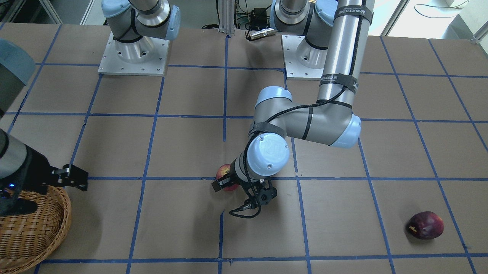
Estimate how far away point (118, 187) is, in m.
0.826
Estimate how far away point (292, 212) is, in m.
0.807
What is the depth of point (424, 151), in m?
0.939
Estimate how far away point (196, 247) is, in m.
0.745
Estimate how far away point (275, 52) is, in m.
1.152
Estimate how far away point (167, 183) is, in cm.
83.6
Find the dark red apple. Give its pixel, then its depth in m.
(424, 225), 0.743 m
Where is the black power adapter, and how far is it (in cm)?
(257, 19), 222.9 cm
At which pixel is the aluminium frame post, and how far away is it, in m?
(226, 7), 1.089 m
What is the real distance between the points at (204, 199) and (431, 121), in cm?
88.2
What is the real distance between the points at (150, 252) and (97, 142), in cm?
41.9
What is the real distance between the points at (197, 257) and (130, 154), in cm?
40.2
